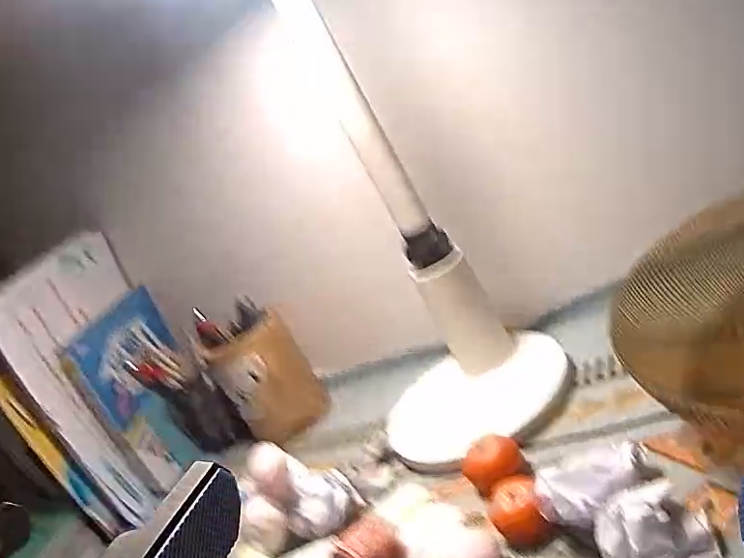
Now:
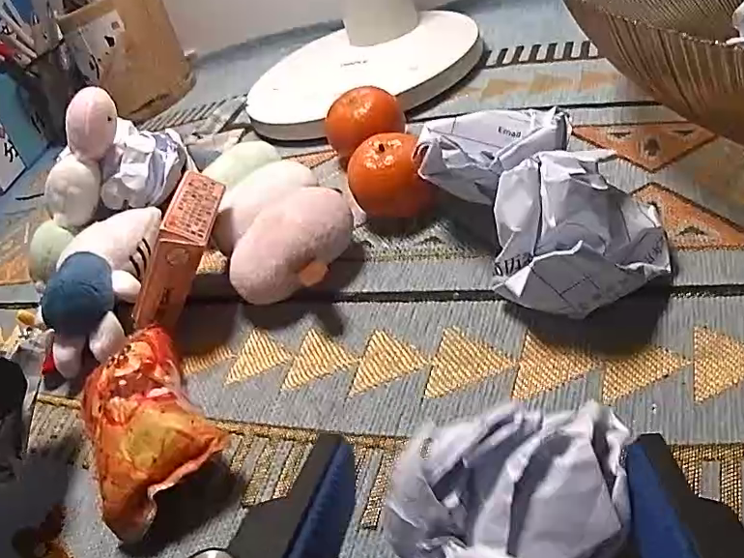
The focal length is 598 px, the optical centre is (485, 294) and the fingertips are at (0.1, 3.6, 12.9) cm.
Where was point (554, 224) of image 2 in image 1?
[637, 548]
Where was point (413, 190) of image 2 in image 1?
[538, 520]
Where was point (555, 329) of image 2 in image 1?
out of view
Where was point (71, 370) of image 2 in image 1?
out of view
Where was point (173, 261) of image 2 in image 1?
out of view
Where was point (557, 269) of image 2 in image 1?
out of view
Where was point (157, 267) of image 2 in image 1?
out of view
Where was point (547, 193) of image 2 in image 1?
[629, 528]
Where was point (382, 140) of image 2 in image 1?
[510, 487]
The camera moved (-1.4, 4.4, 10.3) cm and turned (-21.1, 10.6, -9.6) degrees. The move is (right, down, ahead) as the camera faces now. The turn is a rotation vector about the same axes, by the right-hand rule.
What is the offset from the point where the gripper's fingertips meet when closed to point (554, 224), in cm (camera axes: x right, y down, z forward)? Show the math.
Same point in image 1: (637, 548)
Lens distortion: too large to triangulate
Depth by eye: about 18.1 cm
Right of the camera = (x - centre x) * depth / focal length = (554 - 485) * 18.1 / 598 = 2.1 cm
Down from the camera = (y - centre y) * depth / focal length = (224 - 294) * 18.1 / 598 = -2.1 cm
Offset = (right, down, depth) - fingertips = (2.1, -2.1, 18.1) - (0.1, 3.6, 12.9) = (2.0, -5.7, 5.2) cm
Would closing now pinch that exact spot? no
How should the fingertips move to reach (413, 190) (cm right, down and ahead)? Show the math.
Same point in image 1: (538, 520)
Lens distortion: too large to triangulate
Depth by eye: about 23.1 cm
Right of the camera = (x - centre x) * depth / focal length = (413 - 485) * 23.1 / 598 = -2.8 cm
Down from the camera = (y - centre y) * depth / focal length = (190 - 294) * 23.1 / 598 = -4.0 cm
Offset = (right, down, depth) - fingertips = (-2.8, -4.0, 23.1) - (0.1, 3.6, 12.9) = (-2.9, -7.6, 10.2) cm
Would closing now pinch that exact spot? no
